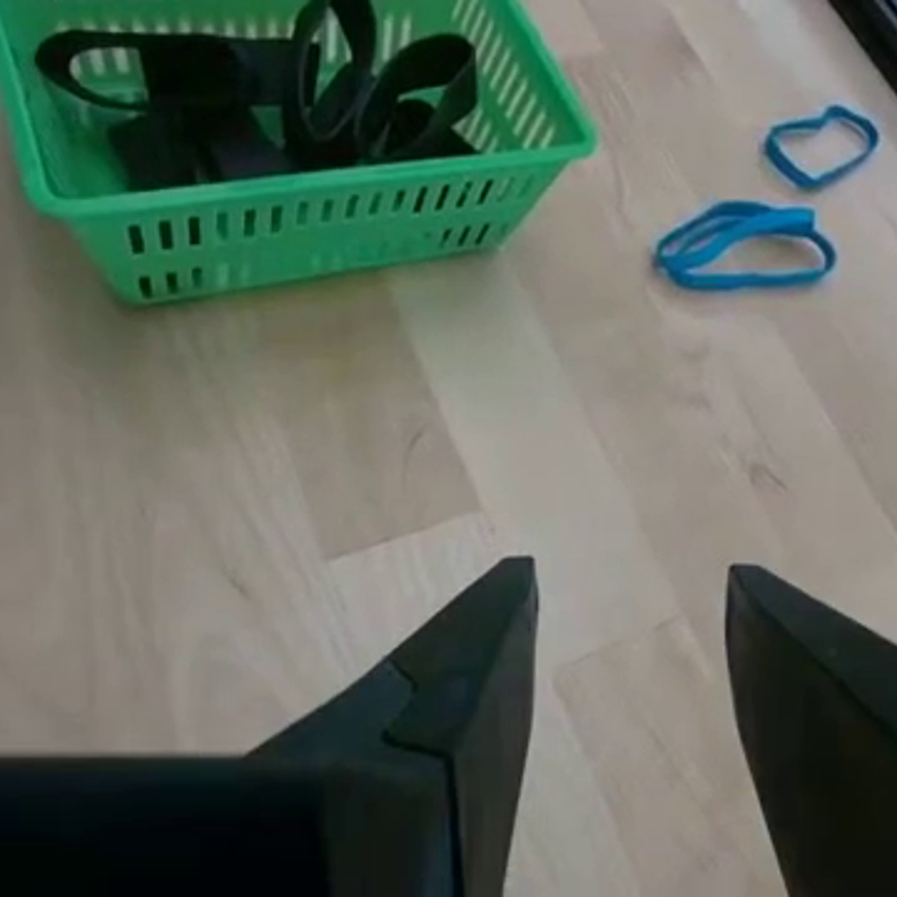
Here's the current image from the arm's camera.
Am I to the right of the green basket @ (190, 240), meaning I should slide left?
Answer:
yes
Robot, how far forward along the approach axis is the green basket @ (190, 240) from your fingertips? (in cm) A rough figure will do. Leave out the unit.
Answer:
12
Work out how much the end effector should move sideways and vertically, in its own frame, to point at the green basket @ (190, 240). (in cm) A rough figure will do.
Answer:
11 left, then 3 up
